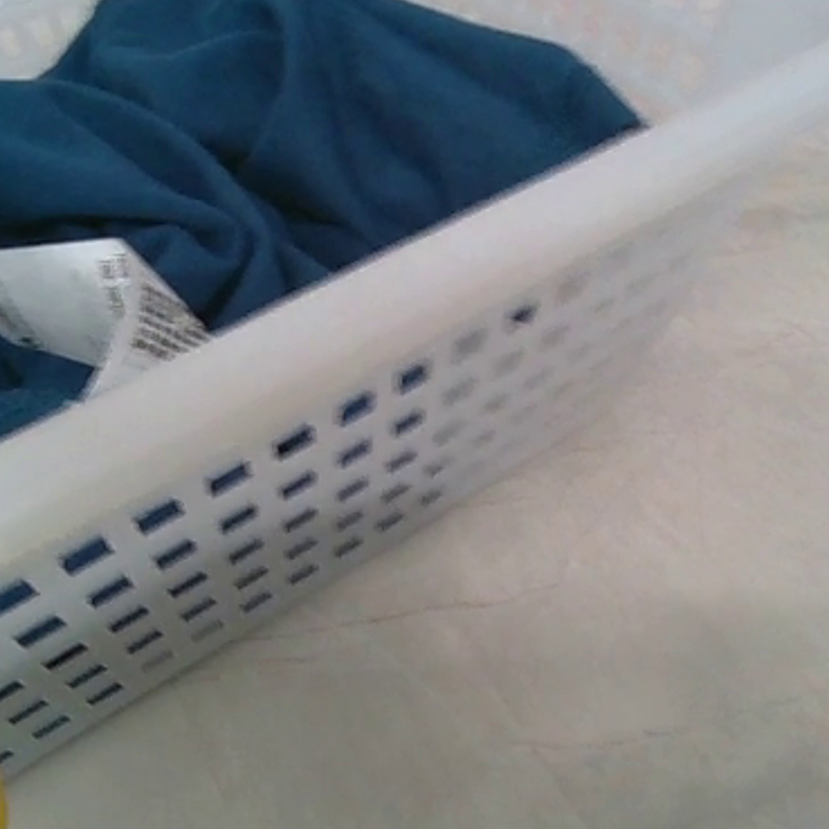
the white basket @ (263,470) depth along approach from the fingertips	4.7cm
required lateral move for the white basket	left
axial distance tip to the cloth @ (263,122)	18.1cm
sideways and up-down gripper shift to the cloth @ (263,122)	left 4.6cm, up 4.6cm
wrist-cam vertical offset from the gripper axis to the white basket	up 1.2cm
